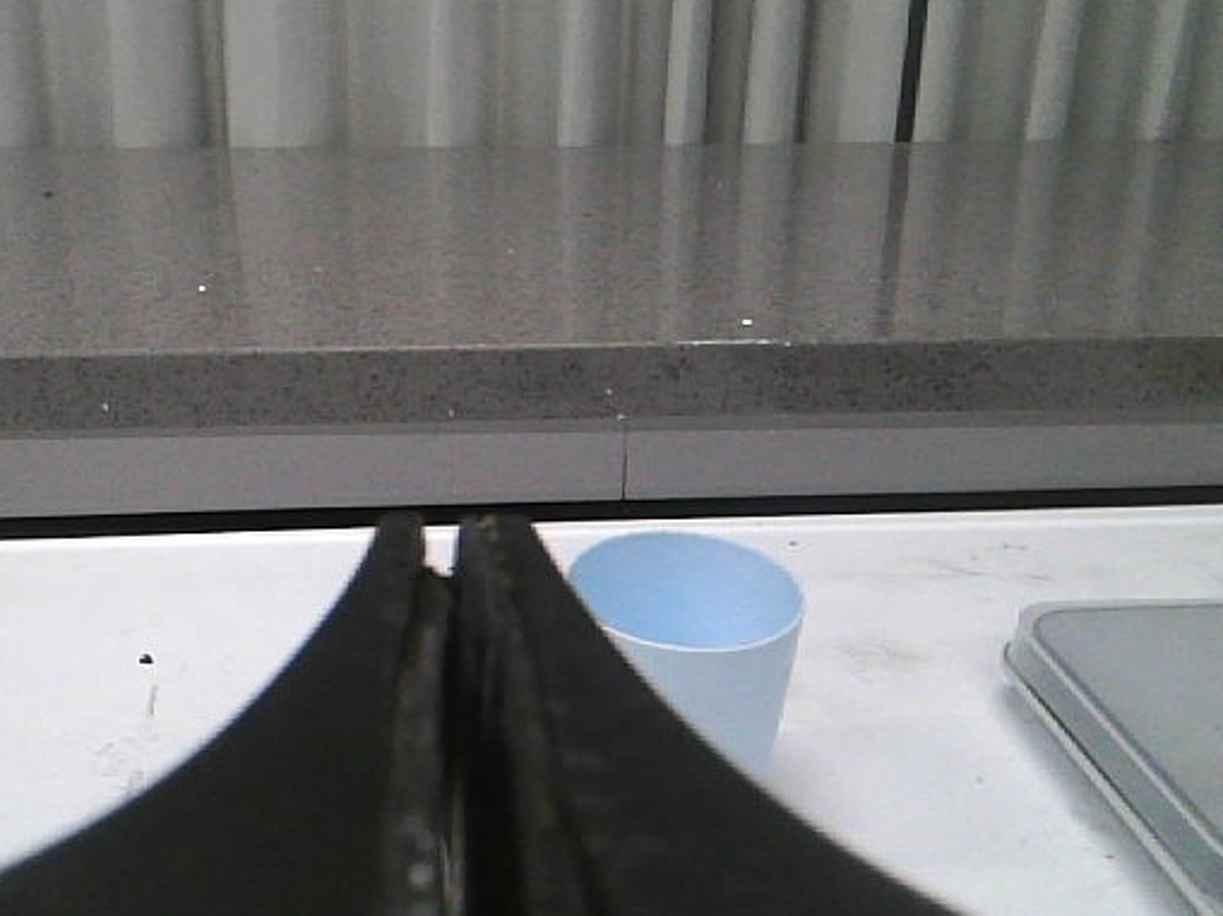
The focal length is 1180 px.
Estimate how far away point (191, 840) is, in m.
0.064
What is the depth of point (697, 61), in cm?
116.0
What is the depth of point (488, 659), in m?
0.102
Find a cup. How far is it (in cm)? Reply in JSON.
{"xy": [702, 614], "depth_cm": 41.6}
